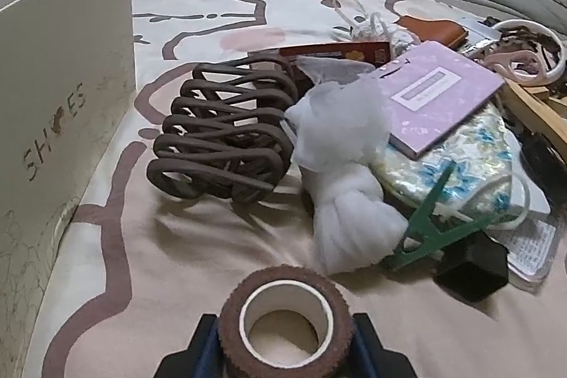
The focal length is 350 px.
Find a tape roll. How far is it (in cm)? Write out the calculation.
Position in the image: (283, 287)
Edge pixels: (222, 349), (348, 311)
Span in the image = √((348 - 222)² + (349 - 311)²) = 132 px
Physical span ≈ 4.1 cm
Distance = focal length · physical span / span in the image = 350 · 4.1 / 132 = 10.9 cm
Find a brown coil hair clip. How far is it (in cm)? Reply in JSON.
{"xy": [222, 145], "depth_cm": 14.1}
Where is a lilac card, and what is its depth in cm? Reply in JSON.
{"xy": [433, 88], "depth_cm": 18.1}
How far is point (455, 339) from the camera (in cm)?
12.6
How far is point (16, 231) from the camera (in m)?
0.111
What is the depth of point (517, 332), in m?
0.126
